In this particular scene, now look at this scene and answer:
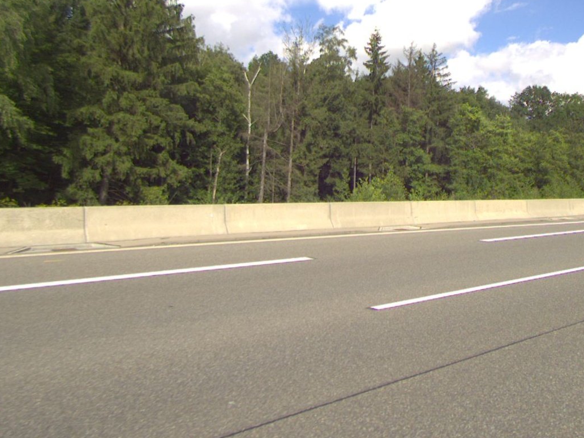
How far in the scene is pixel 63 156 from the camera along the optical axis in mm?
38309

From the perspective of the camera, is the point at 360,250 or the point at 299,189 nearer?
the point at 360,250

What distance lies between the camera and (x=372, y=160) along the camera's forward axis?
55905 mm

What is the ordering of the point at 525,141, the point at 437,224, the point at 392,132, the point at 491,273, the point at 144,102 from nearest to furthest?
the point at 491,273, the point at 437,224, the point at 144,102, the point at 392,132, the point at 525,141

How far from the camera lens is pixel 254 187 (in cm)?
4860

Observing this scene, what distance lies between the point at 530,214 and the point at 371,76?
4952 cm

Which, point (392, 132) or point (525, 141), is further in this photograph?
point (525, 141)

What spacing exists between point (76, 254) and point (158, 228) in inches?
112

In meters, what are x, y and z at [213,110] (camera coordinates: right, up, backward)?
(-6.90, 9.23, -49.70)

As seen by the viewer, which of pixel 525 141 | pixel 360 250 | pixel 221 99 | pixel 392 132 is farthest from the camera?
pixel 525 141

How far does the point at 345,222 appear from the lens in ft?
56.1

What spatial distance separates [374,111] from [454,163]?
14099 millimetres

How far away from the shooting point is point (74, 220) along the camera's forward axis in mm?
12930

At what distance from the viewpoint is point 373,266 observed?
9.96m

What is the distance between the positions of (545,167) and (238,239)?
2735 inches

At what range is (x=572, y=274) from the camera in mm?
8995

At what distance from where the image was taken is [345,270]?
9.51m

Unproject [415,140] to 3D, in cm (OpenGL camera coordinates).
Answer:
(1452, 884, -6432)

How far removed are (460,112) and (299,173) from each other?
29483 millimetres

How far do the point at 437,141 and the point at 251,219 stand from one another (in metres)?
47.9

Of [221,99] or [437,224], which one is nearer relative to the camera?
[437,224]

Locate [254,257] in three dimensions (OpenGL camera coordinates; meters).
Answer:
(-0.70, -0.70, -10.92)

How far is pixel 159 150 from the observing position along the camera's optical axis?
1780 inches
